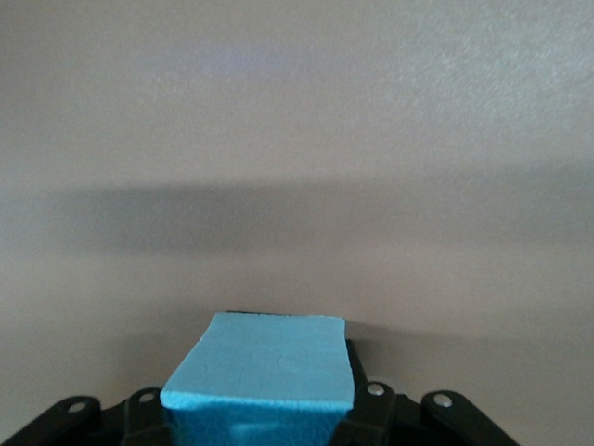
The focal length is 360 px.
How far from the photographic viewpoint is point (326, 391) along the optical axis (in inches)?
4.23

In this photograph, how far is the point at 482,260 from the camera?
5.58 inches

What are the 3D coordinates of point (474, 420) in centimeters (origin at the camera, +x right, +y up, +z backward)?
(4.8, -5.3, -9.7)

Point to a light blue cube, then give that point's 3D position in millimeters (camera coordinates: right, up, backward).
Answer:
[261, 380], at (-12, -49, -112)

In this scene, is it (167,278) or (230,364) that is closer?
(230,364)

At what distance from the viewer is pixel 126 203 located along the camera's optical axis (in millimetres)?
158

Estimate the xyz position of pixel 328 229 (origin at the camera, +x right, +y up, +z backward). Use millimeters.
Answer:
(12, -2, -148)

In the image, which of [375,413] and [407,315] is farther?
[407,315]

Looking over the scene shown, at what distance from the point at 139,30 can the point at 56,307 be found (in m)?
0.135

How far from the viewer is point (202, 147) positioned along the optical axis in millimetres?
148

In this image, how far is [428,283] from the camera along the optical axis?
0.147 metres

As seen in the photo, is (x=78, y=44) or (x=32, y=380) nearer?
(x=78, y=44)

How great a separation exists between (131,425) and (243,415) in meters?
0.030

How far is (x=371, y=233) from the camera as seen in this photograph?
0.146 m

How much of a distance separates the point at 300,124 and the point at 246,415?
103 millimetres

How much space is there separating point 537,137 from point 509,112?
14mm

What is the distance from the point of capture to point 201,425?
0.342ft

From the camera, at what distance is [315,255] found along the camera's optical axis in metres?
0.151
